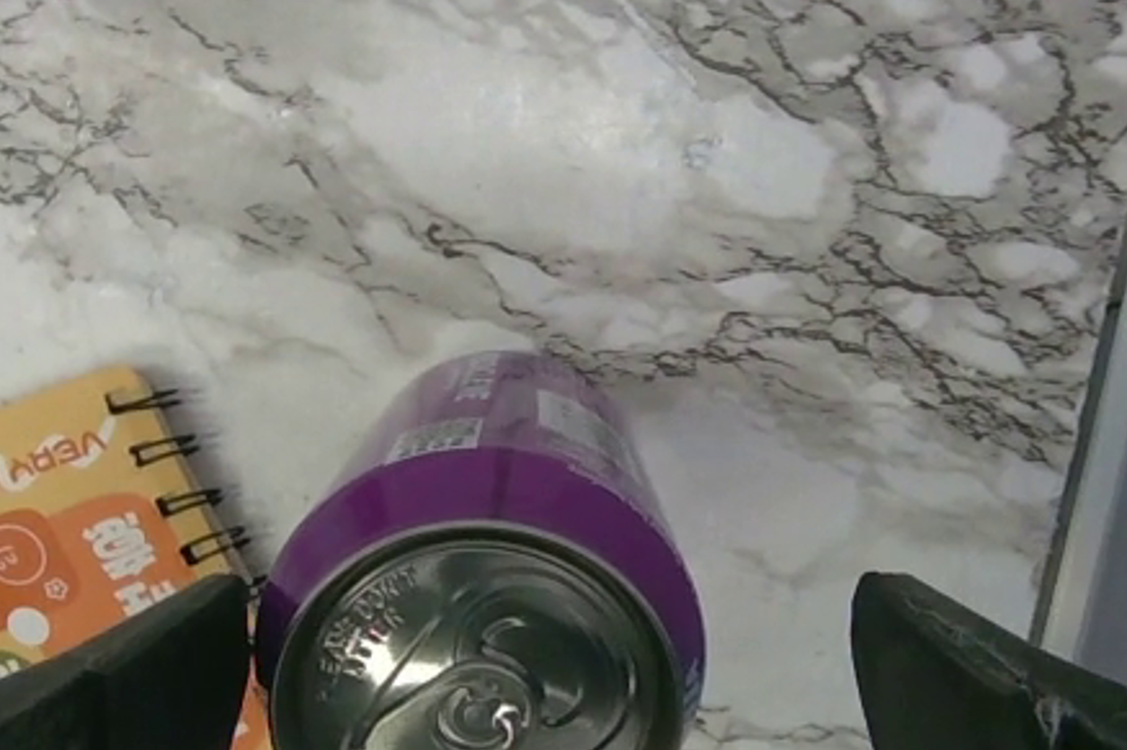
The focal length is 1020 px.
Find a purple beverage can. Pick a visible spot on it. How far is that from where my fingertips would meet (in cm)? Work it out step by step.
Where the fingertips would meet: pixel (551, 591), depth ≈ 14.9 cm
Purple beverage can: pixel (480, 617), depth ≈ 13.0 cm
Forward = object depth - fingertip depth = 13.0 - 14.9 = -1.9 cm
Right of the fingertips ≈ -0.8 cm
Down from the fingertips ≈ 0.1 cm
Distance = √(forward² + right² + down²) = √((-1.9)² + (-0.8)² + 0.1²) = 2.1 cm
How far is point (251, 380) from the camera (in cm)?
23.3
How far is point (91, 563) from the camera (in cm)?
23.0
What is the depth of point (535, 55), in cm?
21.9
